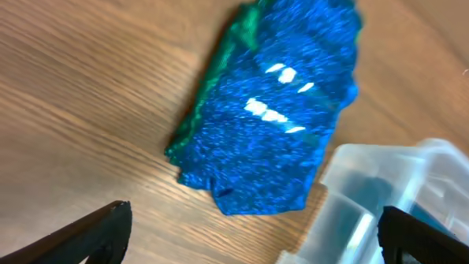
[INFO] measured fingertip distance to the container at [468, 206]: 39.2 centimeters
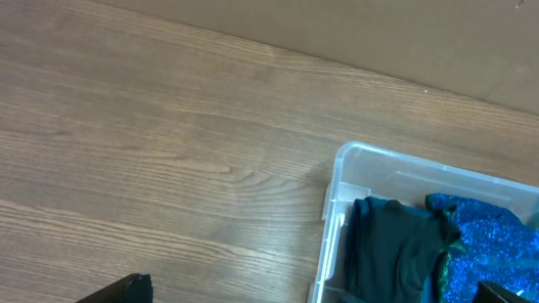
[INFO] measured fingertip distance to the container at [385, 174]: 42.3 centimeters
